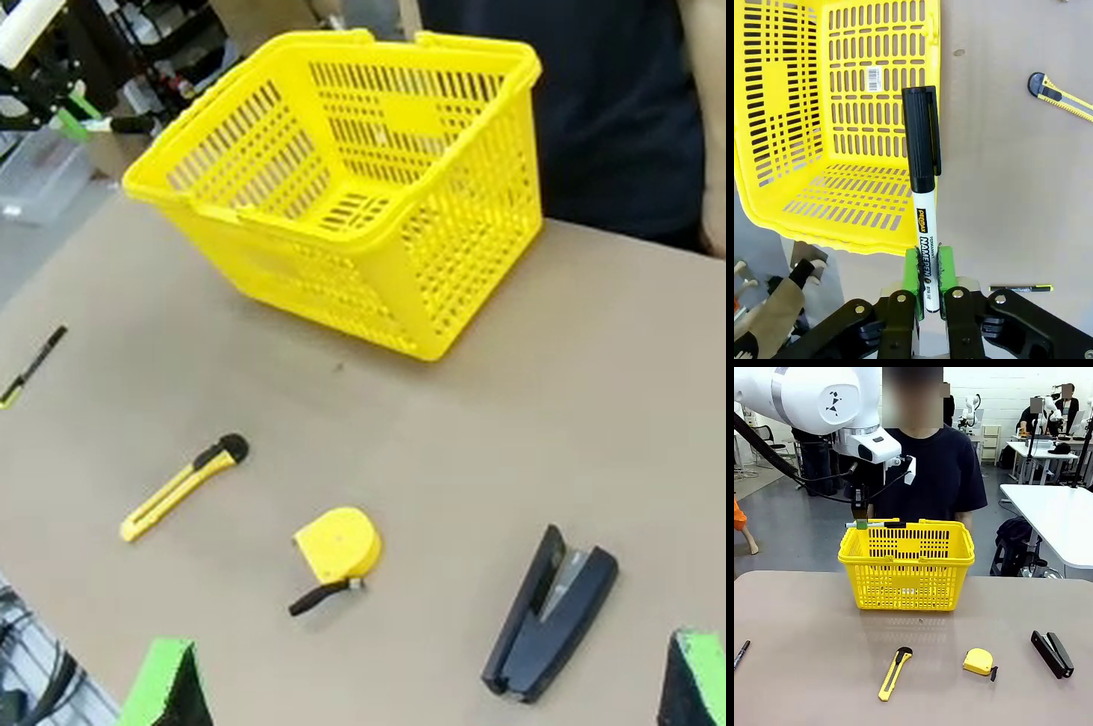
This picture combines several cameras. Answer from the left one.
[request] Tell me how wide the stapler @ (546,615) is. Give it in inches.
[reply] 2.0 inches
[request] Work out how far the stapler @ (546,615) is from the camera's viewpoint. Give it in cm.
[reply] 54.2 centimeters
